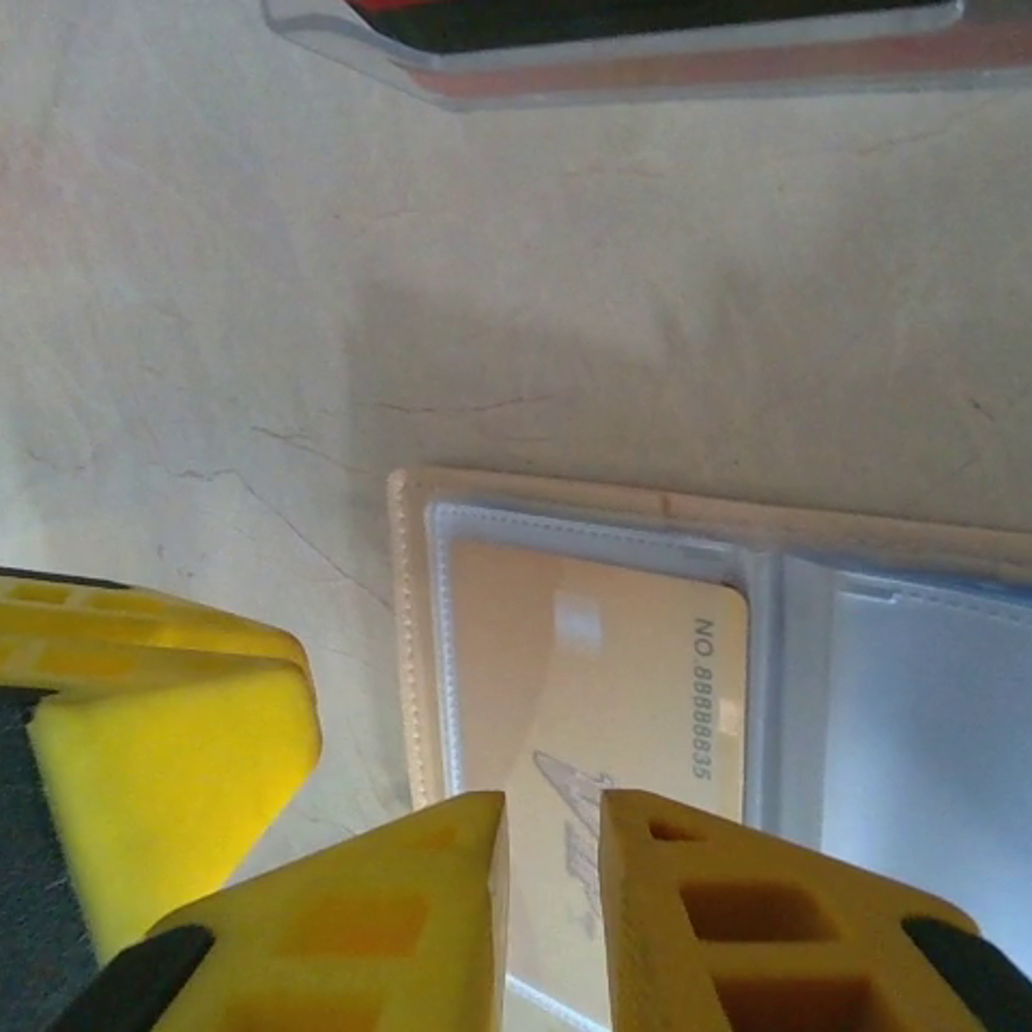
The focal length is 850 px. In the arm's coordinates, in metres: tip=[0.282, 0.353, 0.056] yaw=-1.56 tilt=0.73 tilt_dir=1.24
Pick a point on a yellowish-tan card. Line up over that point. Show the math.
Yellowish-tan card: pixel (592, 689)
Going straight down, the gripper lands at: (714, 719)
Gap right in the image ≈ -0.023 m
Gap up in the image ≈ -0.002 m
Image right, in the arm's axes = (cos(yaw), sin(yaw)) = (cos(-1.56), sin(-1.56)) = (0.011, -1.000)
Image up, in the arm's axes = (-sin(yaw), cos(yaw)) = (1.000, 0.011)
Move = gap right · image right + gap up · image up = -0.023 · (0.011, -1.000) + (-0.002) · (1.000, 0.011) = (-0.002, 0.023) m
Goal = tip + move = (0.282, 0.353) + (-0.002, 0.023) = (0.280, 0.376) m
Distance to move = √((-0.002)² + 0.023²) = 0.023 m
Lined up before moving (within 0.02 m)? 0.023 ≥ 0.02, so no
